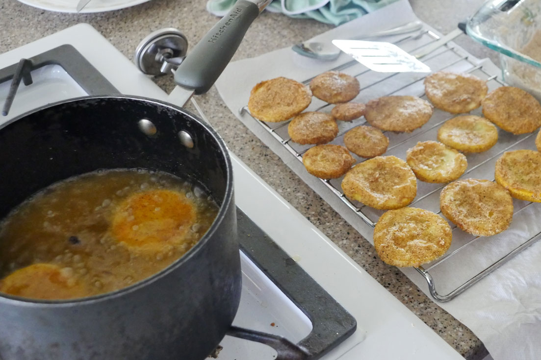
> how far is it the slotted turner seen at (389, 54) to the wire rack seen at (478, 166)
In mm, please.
188 millimeters.
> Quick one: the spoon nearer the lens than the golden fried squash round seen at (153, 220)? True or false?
False.
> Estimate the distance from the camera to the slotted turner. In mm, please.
1066 millimeters.
